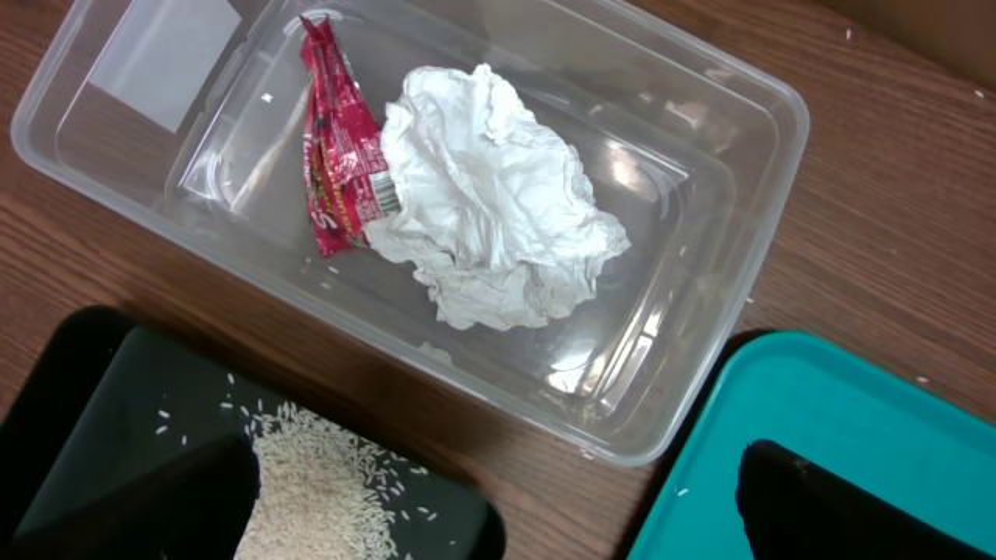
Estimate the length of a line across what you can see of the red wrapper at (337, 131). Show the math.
Real size ≈ 4.2 cm
Endpoints: (305, 139), (375, 122)
Apparent size = sqrt((375 - 305)^2 + (139 - 122)^2) = 72 px
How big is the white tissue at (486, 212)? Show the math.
Real size ≈ 16.3 cm
Endpoints: (387, 104), (573, 307)
Apparent size = sqrt((573 - 387)^2 + (307 - 104)^2) = 275 px
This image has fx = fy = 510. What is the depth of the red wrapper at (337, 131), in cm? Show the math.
Distance = focal length * real size / apparent size = 510 * 4.2 / 72 = 29.8 cm
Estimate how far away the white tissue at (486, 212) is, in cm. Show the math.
Distance = focal length * real size / apparent size = 510 * 16.3 / 275 = 30.2 cm
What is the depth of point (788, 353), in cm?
31.5
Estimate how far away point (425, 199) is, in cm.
29.6
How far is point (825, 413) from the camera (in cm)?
31.4
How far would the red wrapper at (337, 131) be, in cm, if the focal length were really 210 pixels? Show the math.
Distance = focal length * real size / apparent size = 210 * 4.2 / 72 = 12.2 cm
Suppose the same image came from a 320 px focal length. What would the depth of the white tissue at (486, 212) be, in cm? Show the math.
Distance = focal length * real size / apparent size = 320 * 16.3 / 275 = 19.0 cm
